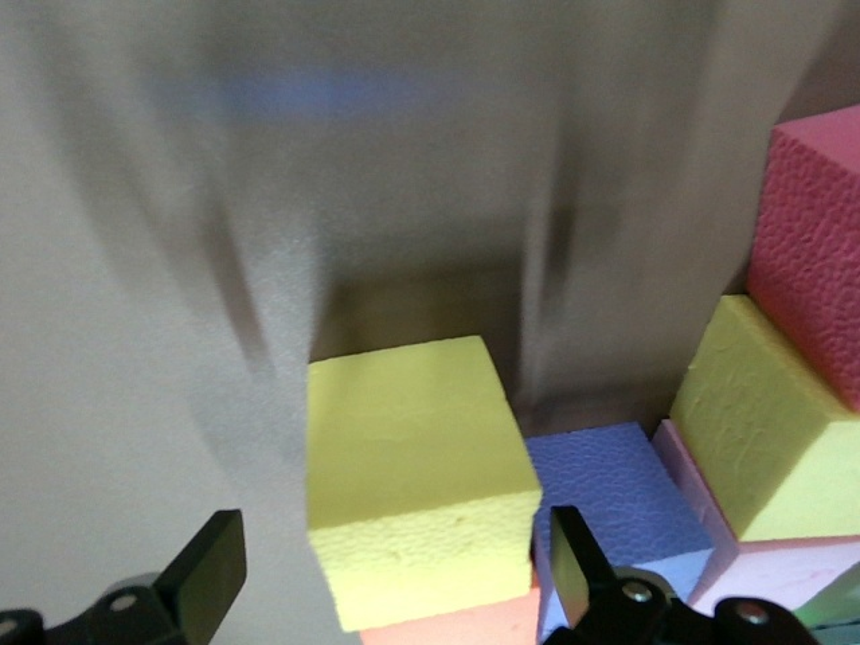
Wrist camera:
If we only count the gripper's forward direction, how far is the blue-purple block located at [605, 470] from the fingertips? Use cm. No need to be exact.
Answer:
4 centimeters
From the jaws, how far left or right is the blue-purple block located at [605, 470]? Use cm. No need to be exact.
Answer:
Right by 8 centimeters
Are my finger tips less than 20 centimeters off from the pink block located at [804, 265]? Reply YES or NO.
Answer:
YES
